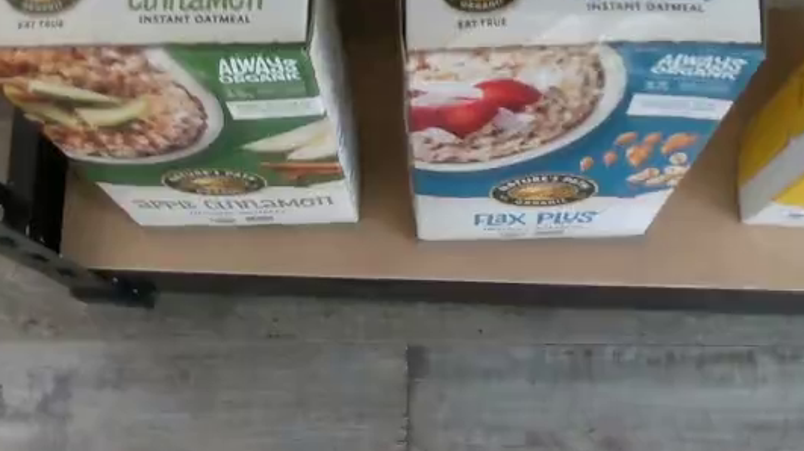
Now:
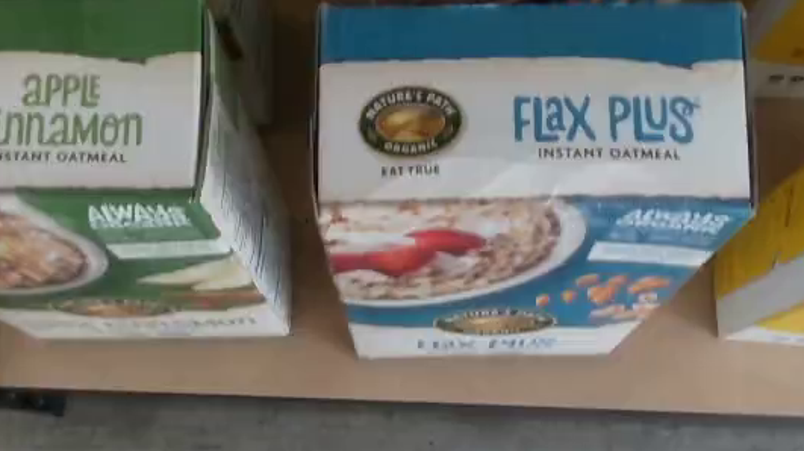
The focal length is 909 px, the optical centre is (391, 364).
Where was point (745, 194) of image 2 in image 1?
[757, 38]
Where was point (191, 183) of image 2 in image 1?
[303, 39]
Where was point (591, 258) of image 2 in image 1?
[630, 112]
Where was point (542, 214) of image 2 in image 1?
[590, 63]
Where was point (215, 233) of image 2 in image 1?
[316, 91]
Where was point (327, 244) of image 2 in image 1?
[410, 96]
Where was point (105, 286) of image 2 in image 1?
[214, 154]
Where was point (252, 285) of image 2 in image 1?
[335, 156]
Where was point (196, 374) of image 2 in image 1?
[276, 257]
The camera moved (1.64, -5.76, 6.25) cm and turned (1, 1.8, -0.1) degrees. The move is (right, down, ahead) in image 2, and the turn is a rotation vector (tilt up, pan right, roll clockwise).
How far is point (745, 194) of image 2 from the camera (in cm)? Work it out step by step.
Same point in image 1: (757, 38)
Lens distortion: small
Without the rotation = (757, 38) rotated by (-1, -1.8, 0.1) degrees = (723, 60)
Disparity in y = 60 - 194 = -134 px
Pixels from centre = 60 - 364 = -304 px
Depth = (focal length * move down - pixels from centre * move ahead) / disparity = (909 * (-5.76) - (-304) * 6.25) / (-134) = (-5235.84 - (-1900)) / (-134) = -3335.84 / (-134) = 24.9 cm
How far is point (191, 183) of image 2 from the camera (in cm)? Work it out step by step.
Same point in image 1: (303, 39)
Lens distortion: small
Without the rotation = (303, 39) rotated by (-1, -1.8, 0.1) degrees = (275, 55)
Disparity in y = 55 - 183 = -128 px
Pixels from centre = 55 - 364 = -309 px
Depth = (focal length * move down - pixels from centre * move ahead) / disparity = (909 * (-5.76) - (-309) * 6.25) / (-128) = (-5235.84 - (-1931.25)) / (-128) = -3304.59 / (-128) = 25.8 cm
